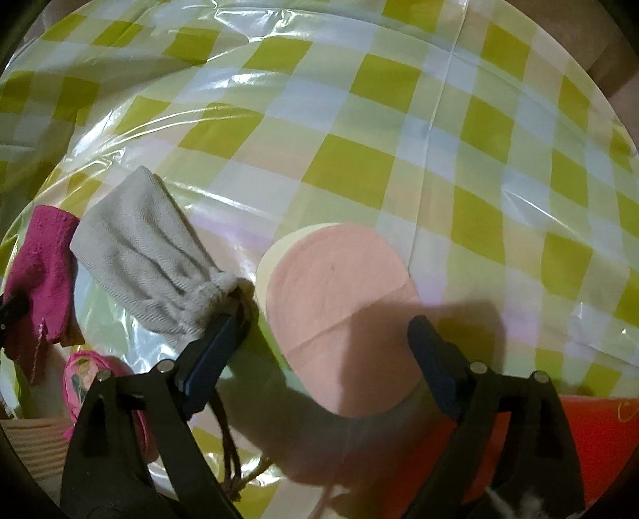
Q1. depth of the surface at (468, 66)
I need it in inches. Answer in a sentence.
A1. From the viewpoint of this photo, the surface at (468, 66) is 6.5 in away.

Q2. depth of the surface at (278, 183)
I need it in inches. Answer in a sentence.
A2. From the viewpoint of this photo, the surface at (278, 183) is 6.2 in away.

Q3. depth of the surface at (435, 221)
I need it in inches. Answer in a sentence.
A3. From the viewpoint of this photo, the surface at (435, 221) is 6.2 in away.

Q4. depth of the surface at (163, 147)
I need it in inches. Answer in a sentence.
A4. From the viewpoint of this photo, the surface at (163, 147) is 6.3 in away.

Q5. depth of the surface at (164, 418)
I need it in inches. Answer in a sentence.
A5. From the viewpoint of this photo, the surface at (164, 418) is 1.7 in away.

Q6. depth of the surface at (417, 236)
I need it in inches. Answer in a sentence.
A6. From the viewpoint of this photo, the surface at (417, 236) is 6.0 in away.

